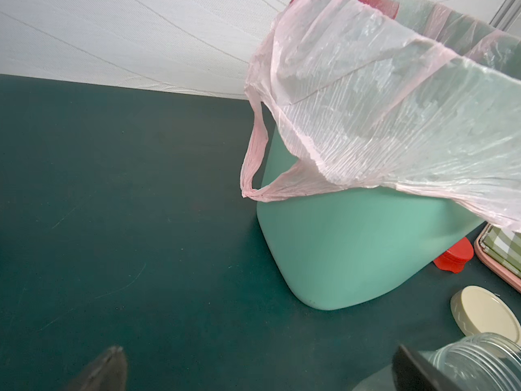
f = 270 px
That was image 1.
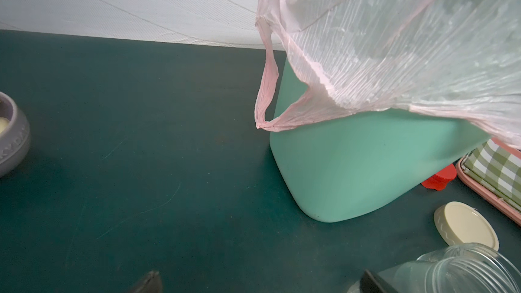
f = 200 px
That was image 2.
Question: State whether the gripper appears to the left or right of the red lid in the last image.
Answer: Left.

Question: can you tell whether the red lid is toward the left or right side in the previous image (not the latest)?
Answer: Right.

